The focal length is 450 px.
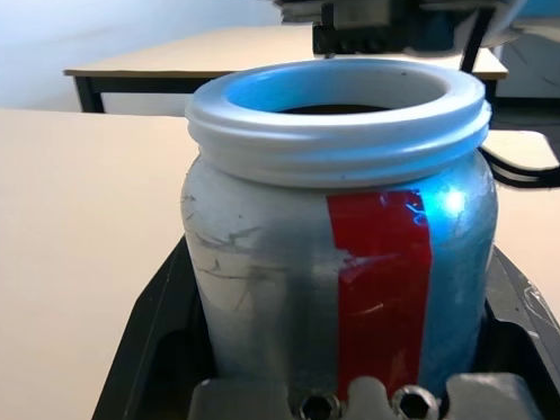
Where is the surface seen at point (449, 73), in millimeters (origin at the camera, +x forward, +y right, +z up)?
(81, 31, 25)

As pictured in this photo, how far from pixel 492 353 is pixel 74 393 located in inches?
8.93

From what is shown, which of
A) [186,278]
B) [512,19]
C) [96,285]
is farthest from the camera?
[96,285]

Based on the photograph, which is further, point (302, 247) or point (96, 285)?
point (96, 285)

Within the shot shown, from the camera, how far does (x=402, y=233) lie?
6.3 centimetres

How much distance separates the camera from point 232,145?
6.5 centimetres

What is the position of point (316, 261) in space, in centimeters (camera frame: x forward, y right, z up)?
(6.4, 0.5, -0.7)

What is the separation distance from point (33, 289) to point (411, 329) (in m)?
0.32

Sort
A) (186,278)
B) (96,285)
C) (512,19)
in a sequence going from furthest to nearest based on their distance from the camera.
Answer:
1. (96,285)
2. (512,19)
3. (186,278)

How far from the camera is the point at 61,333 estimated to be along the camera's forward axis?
10.95 inches

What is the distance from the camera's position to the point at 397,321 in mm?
68

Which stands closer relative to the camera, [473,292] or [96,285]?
[473,292]

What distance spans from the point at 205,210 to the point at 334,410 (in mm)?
35

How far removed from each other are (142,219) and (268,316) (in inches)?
14.17

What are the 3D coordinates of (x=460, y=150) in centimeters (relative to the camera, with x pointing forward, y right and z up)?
(6.6, 2.7, 0.9)

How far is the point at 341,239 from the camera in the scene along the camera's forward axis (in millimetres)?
63

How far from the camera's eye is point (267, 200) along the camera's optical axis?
6.6 cm

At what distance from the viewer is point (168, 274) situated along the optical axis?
0.10m

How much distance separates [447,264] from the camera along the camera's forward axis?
6.6 centimetres

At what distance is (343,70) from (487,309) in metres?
0.06

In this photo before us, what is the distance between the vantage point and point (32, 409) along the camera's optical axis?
0.756 feet

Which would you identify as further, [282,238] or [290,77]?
[290,77]

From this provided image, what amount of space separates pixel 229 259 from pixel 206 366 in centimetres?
2.8
